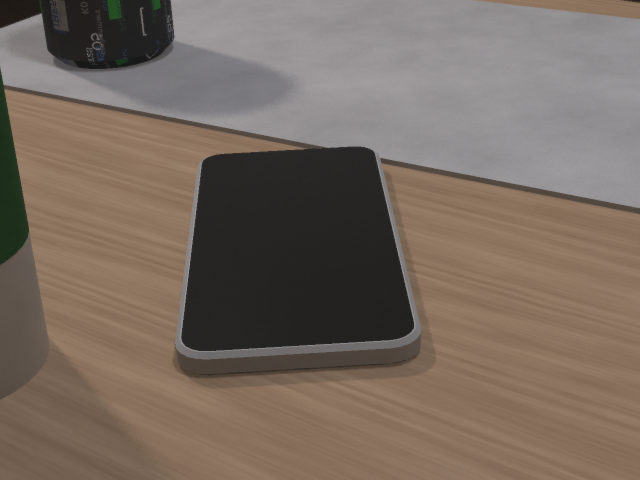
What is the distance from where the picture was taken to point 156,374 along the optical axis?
13.03 inches

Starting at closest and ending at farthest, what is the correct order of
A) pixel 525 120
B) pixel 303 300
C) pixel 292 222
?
pixel 303 300, pixel 292 222, pixel 525 120

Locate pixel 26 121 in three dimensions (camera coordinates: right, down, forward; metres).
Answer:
(-0.136, -0.055, 0.523)

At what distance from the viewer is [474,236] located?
0.401 m

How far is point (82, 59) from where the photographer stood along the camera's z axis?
0.572 meters

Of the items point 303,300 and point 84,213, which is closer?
point 303,300

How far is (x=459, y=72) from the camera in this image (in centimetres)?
55.2

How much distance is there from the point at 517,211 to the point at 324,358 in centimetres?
12.4

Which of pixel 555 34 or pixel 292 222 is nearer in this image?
pixel 292 222

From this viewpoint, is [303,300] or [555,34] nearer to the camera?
[303,300]

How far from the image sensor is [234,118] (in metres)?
0.509

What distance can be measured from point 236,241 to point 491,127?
5.93 inches

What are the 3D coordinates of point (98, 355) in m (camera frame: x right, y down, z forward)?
(-0.067, 0.035, 0.342)

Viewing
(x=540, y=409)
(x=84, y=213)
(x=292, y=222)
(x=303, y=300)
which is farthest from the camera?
(x=84, y=213)

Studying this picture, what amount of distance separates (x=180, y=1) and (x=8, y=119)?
0.395 meters

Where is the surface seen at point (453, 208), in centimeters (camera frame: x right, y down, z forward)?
(5.0, -1.2, 42.2)

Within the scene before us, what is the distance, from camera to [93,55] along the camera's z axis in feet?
1.871

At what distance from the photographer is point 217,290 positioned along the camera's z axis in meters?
0.357

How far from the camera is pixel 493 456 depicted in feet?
0.954

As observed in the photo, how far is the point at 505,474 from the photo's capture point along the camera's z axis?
0.932ft

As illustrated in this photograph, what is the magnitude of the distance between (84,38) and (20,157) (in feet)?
0.348

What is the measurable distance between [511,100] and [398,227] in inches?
5.26

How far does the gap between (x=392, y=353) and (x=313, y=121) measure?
7.69 inches
